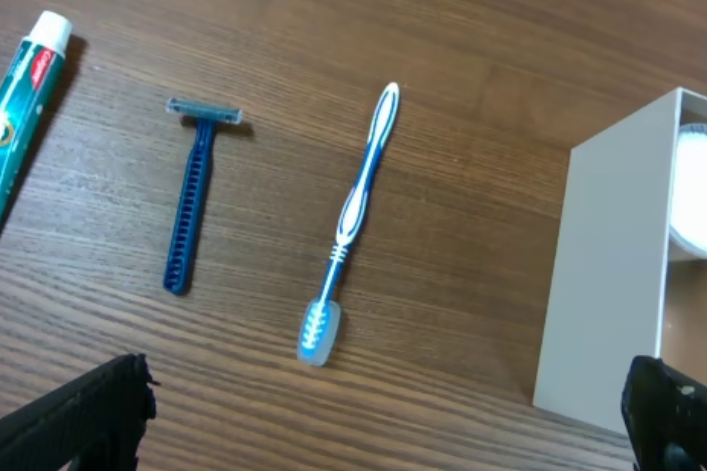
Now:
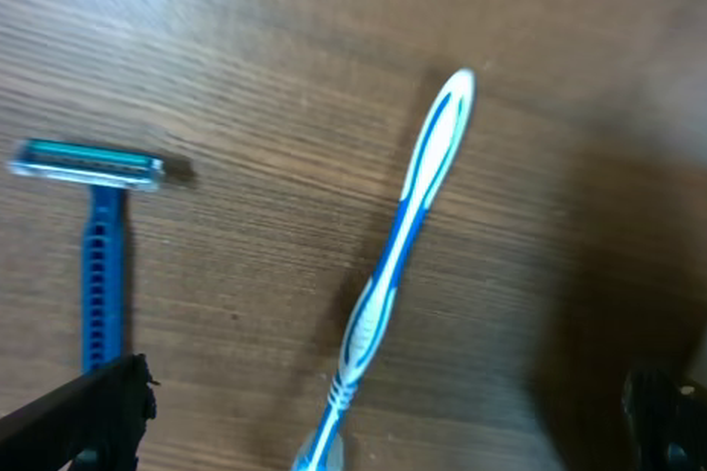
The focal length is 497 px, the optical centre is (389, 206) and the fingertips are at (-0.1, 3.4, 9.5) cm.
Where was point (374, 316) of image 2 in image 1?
[356, 207]
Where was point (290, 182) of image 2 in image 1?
[306, 138]
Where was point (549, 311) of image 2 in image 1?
[460, 220]
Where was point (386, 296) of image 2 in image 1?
[362, 196]
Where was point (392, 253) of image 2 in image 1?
[363, 171]
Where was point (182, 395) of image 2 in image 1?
[228, 273]
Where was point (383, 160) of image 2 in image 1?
[356, 128]
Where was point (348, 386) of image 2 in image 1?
[343, 247]
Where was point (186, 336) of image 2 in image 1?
[236, 230]
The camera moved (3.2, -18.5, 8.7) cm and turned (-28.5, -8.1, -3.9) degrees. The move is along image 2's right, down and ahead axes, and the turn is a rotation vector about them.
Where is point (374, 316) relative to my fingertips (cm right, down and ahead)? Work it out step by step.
Same point in image 1: (356, 207)
Lens distortion: small
Without the rotation = (356, 207) rotated by (28.5, 8.1, 3.9) degrees = (438, -63)
Parallax in y = -63 − 316 = -379 px
Pixels from centre = -63 − 206 = -269 px
Depth = (focal length × move down − pixels from centre × move ahead) ÷ parallax = (497 × (-18.5) − (-269) × 8.7) ÷ (-379) = (-9194.5 − (-2340.3)) ÷ (-379) = -6854.2 ÷ (-379) = 18.1 cm
Right of the camera = (x − centre x) × depth ÷ focal length = (374 − 389) × 18.1 ÷ 497 = -0.5 cm
Down from the camera = (y − centre y) × depth ÷ focal length = (316 − 206) × 18.1 ÷ 497 = 4.0 cm
From the fingertips = (right, down, depth) − fingertips = (-0.5, 4.0, 18.1) − (-0.1, 3.4, 9.5) = (-0.4, 0.6, 8.6) cm
Between the fingers? no
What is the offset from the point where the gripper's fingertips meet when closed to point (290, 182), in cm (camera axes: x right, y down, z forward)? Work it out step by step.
Same point in image 1: (306, 138)
Lens distortion: small
Without the rotation = (306, 138) rotated by (28.5, 8.1, 3.9) degrees = (383, -160)
Parallax in y = -160 − 182 = -342 px
Pixels from centre = -160 − 206 = -366 px
Depth = (focal length × move down − pixels from centre × move ahead) ÷ parallax = (497 × (-18.5) − (-366) × 8.7) ÷ (-342) = (-9194.5 − (-3184.2)) ÷ (-342) = -6010.3 ÷ (-342) = 17.6 cm
Right of the camera = (x − centre x) × depth ÷ focal length = (290 − 389) × 17.6 ÷ 497 = -3.5 cm
Down from the camera = (y − centre y) × depth ÷ focal length = (182 − 206) × 17.6 ÷ 497 = -0.8 cm
From the fingertips = (right, down, depth) − fingertips = (-3.5, -0.8, 17.6) − (-0.1, 3.4, 9.5) = (-3.4, -4.2, 8.1) cm
Between the fingers? no
